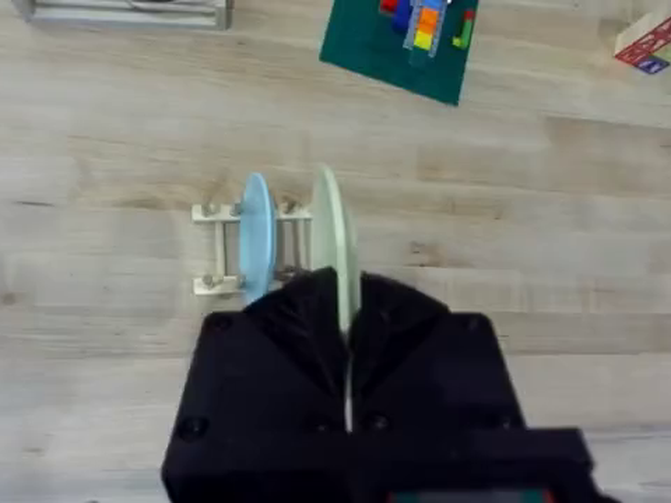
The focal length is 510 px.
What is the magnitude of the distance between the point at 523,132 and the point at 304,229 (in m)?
0.283

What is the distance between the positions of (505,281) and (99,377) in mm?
409

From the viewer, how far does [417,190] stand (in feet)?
1.775

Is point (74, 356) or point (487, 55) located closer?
point (74, 356)

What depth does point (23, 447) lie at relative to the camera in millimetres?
432

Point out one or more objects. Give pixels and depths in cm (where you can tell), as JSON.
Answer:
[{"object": "dowels", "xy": [221, 249], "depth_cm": 47.9}, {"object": "cream plate", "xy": [332, 238]}]

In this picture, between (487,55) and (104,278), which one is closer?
(104,278)

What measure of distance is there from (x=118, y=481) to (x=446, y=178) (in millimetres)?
427

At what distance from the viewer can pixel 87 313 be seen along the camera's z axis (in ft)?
1.494

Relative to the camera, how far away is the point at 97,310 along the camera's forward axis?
1.502 ft

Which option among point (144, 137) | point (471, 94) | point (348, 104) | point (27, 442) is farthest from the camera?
point (471, 94)

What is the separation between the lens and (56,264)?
45.5 cm

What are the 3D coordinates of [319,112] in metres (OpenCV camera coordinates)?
(-0.017, -0.144, 0.528)

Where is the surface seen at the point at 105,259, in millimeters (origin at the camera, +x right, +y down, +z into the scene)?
(-208, 7, 465)

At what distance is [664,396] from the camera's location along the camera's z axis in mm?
577

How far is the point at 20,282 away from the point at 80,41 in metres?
0.232

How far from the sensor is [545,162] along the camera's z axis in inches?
22.88

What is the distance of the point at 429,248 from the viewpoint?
0.536 metres
